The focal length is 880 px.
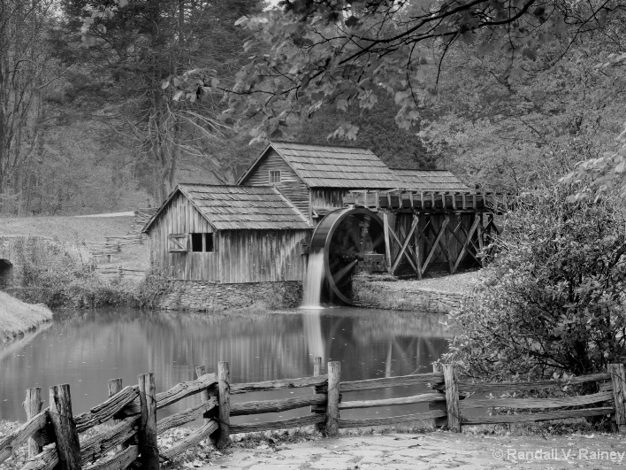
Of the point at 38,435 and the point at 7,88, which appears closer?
the point at 38,435

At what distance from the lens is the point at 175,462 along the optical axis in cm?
787

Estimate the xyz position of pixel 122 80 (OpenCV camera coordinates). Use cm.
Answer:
(-850, -686, 3919)

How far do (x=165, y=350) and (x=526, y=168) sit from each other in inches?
542

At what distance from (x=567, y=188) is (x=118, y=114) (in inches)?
1409

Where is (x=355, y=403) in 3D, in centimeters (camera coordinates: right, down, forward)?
(46, 181, 946)

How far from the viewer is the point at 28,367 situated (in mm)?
17757

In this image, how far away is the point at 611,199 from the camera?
419 inches

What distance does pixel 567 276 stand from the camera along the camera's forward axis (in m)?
10.8

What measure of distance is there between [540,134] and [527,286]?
19747mm

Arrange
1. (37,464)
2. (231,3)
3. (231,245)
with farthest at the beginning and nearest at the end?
(231,3), (231,245), (37,464)

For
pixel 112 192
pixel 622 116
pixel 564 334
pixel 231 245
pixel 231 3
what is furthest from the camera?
pixel 112 192

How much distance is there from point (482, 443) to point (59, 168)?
46394 mm

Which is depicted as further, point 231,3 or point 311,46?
point 231,3

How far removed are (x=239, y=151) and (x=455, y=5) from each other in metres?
37.9

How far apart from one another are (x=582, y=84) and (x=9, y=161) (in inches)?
1177

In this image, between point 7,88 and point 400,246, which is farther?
point 7,88

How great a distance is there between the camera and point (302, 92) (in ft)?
21.8

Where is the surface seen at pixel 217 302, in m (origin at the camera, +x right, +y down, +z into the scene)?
(-3.15, 2.21, 28.88)

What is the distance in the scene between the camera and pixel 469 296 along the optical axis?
38.3 feet

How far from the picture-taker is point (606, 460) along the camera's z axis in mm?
8199

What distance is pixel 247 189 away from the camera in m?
30.9

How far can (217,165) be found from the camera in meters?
43.2
